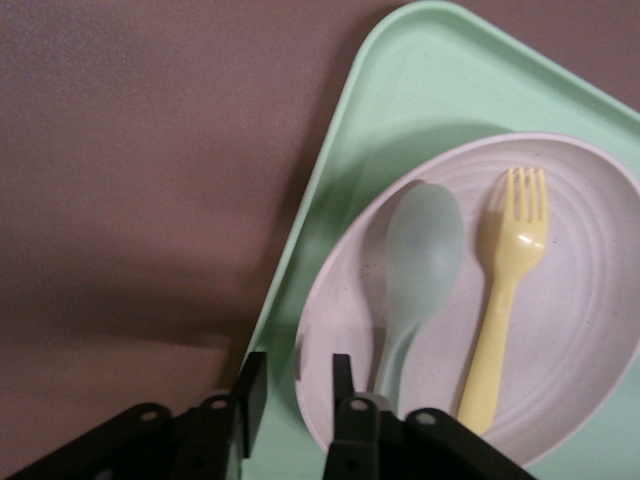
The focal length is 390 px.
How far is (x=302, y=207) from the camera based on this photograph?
0.159 m

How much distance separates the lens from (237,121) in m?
0.155

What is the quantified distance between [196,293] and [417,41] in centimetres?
14.3

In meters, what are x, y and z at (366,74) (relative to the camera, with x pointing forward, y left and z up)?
(0.157, -0.018, 0.069)

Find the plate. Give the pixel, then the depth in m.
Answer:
(580,330), 0.227 m

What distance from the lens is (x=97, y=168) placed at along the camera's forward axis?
14.8cm

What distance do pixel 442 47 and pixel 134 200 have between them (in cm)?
14.2

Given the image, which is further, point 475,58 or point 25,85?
point 475,58

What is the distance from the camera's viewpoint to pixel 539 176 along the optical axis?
7.17 inches

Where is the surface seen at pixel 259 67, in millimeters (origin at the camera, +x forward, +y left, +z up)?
(151, 25, 69)

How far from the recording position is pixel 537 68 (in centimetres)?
17.1

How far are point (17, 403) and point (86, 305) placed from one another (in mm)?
56

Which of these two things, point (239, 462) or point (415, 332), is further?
point (415, 332)

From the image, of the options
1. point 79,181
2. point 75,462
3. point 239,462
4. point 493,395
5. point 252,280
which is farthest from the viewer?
point 493,395

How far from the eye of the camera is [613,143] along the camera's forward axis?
0.203 metres

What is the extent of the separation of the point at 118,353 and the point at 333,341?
0.319 ft

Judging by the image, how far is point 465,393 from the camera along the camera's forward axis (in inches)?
8.85

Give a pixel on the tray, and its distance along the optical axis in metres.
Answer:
[420,71], 0.163 metres

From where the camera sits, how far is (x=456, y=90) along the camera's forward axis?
0.559 ft
